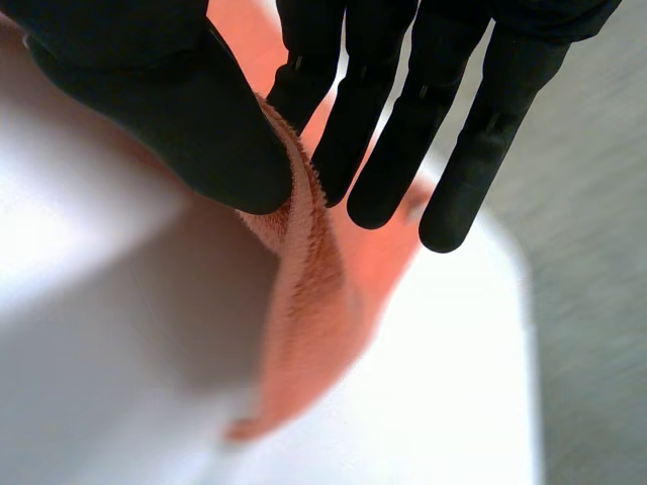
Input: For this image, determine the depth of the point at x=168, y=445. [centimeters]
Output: 16.1 cm, roughly.
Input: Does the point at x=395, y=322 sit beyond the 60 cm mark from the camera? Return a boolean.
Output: false
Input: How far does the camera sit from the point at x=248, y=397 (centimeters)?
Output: Looks like 19.5 cm.
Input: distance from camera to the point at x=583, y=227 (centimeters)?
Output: It's 55.2 cm away.
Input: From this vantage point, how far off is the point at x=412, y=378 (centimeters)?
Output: About 27.9 cm from the camera.
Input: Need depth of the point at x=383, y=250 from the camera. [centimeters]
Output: The point at x=383, y=250 sits about 34.0 cm away.
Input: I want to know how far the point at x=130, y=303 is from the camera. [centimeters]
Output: 18.3 cm or so.
